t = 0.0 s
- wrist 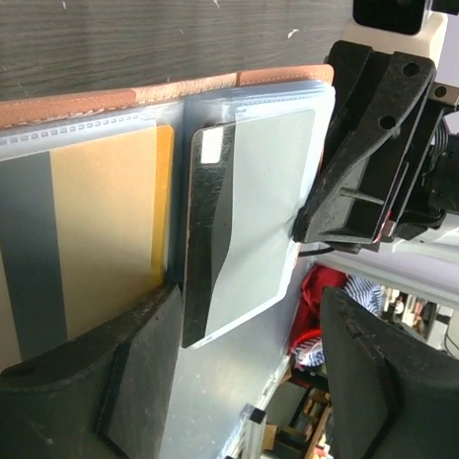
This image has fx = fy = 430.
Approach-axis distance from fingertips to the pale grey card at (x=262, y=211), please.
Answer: 0.9 in from the fingertips.
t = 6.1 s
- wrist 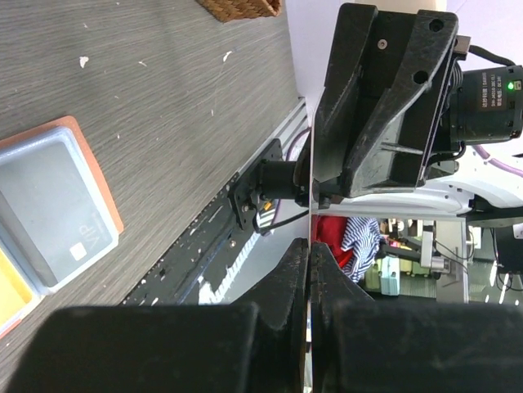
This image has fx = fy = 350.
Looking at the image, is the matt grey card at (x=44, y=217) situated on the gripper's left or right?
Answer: The matt grey card at (x=44, y=217)? left.
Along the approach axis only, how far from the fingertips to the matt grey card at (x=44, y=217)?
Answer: Around 2.1 in to go.
